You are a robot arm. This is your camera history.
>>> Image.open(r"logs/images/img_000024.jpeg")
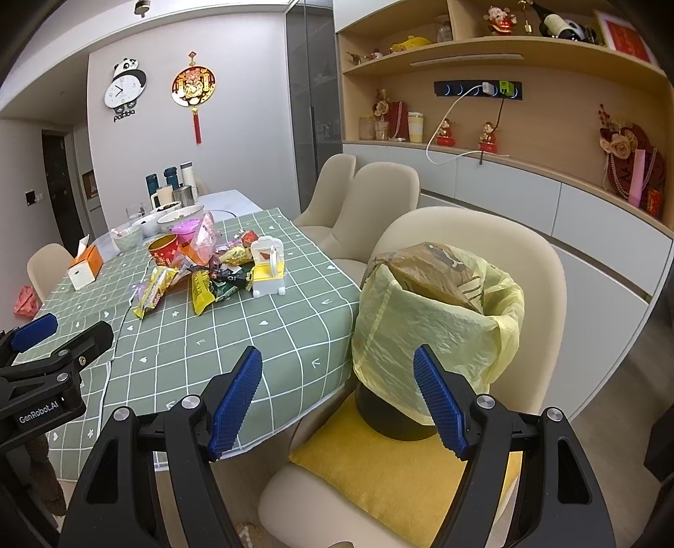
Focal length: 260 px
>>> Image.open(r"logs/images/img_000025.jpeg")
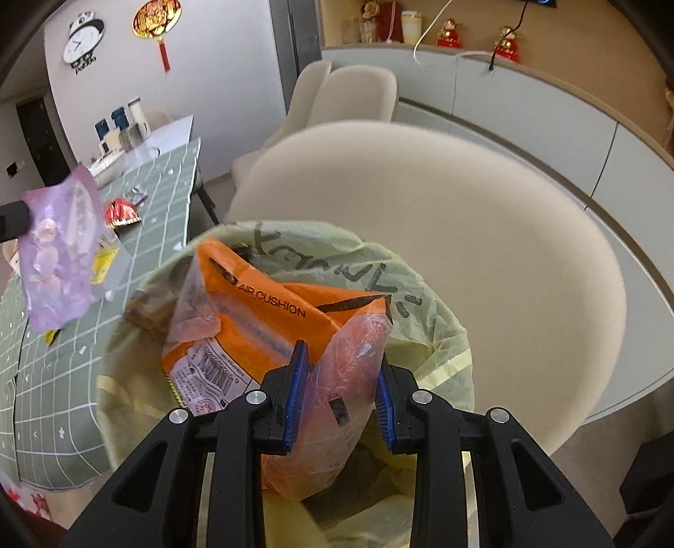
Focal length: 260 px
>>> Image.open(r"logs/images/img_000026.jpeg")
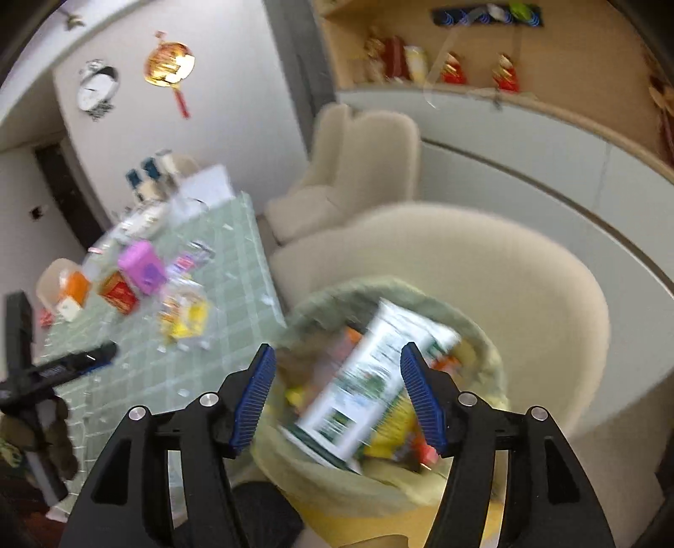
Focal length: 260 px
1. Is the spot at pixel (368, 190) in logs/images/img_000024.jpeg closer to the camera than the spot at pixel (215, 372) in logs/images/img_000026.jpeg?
Nope
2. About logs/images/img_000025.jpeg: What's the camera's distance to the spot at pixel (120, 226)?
297 mm
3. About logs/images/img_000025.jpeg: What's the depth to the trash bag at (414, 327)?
158 mm
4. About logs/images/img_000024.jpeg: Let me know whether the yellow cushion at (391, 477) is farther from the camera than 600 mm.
Nope
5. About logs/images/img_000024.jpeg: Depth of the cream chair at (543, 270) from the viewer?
333 mm
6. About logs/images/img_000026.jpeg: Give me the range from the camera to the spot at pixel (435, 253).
249 mm
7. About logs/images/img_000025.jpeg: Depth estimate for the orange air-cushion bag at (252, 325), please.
135 mm
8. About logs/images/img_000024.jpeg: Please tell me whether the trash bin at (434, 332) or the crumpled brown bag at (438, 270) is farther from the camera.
The crumpled brown bag
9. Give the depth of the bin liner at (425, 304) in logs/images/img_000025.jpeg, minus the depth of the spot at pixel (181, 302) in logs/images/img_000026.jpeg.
-151 mm
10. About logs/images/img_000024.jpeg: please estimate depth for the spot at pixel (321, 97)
1442 mm
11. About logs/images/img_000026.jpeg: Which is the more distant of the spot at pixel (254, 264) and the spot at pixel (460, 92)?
The spot at pixel (460, 92)
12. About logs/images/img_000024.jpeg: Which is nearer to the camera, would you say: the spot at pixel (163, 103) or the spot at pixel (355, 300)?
The spot at pixel (355, 300)
